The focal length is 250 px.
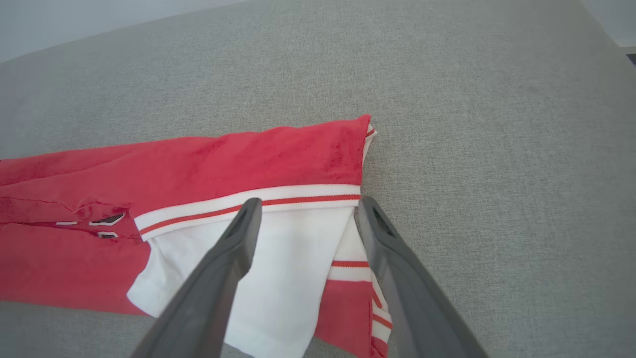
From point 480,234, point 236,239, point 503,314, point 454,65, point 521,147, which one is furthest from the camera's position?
point 454,65

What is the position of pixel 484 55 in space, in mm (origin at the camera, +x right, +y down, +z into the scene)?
(168, -122, 238)

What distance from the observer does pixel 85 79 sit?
305 mm

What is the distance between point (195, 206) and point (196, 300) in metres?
0.130

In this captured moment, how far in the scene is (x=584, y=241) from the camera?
0.516 feet

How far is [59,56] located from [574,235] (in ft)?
2.128

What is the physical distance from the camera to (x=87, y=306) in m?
0.182

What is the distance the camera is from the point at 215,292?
2.59 inches

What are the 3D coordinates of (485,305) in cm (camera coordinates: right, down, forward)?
(10.7, 8.2, 15.1)

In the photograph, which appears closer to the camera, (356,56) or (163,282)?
(163,282)

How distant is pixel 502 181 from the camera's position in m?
0.182

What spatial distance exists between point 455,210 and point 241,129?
192 mm

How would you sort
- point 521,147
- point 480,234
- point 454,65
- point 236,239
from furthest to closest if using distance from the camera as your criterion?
1. point 454,65
2. point 521,147
3. point 480,234
4. point 236,239

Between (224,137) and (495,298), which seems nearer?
(495,298)

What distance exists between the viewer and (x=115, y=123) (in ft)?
0.850

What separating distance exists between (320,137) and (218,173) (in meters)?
0.081

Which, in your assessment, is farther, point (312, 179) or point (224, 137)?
point (224, 137)

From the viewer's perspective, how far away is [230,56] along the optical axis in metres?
0.280

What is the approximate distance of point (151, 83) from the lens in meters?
0.279

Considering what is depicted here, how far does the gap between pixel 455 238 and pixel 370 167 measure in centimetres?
7.9

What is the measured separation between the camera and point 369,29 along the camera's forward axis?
0.274m

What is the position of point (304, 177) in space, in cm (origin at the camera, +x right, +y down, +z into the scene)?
(-0.8, 0.0, 16.7)

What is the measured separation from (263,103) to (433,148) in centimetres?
16.0
